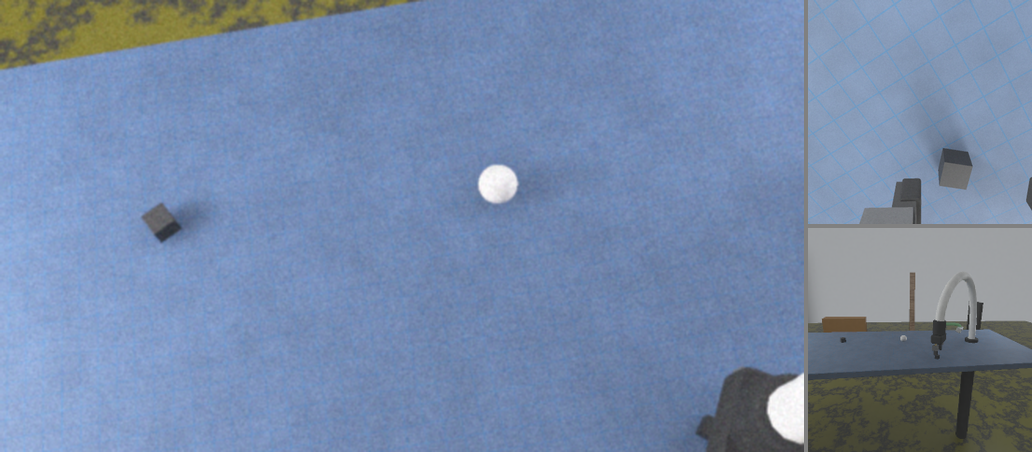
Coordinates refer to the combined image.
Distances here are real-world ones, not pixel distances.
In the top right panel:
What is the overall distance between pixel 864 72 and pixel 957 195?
118 millimetres

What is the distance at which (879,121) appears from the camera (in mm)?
162

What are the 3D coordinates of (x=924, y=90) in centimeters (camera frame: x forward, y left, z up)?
(15.3, -0.3, 1.4)

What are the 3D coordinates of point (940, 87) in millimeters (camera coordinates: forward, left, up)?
(152, -14, 17)

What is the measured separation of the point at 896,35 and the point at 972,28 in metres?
0.047

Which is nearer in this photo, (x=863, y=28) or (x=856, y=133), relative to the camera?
(x=863, y=28)

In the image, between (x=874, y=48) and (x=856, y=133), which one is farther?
(x=856, y=133)

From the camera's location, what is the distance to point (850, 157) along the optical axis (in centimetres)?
17.3

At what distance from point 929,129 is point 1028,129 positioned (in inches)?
2.82

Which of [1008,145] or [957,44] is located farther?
[1008,145]

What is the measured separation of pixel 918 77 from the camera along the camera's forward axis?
0.493 feet

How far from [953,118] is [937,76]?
0.105 feet

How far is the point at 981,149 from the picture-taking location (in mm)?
166

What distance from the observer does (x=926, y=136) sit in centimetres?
16.5

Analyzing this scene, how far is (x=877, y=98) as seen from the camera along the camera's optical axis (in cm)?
15.6

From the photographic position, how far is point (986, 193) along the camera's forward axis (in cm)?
18.0

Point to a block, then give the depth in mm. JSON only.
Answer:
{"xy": [954, 168], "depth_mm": 151}

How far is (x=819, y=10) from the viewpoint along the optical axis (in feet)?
0.455
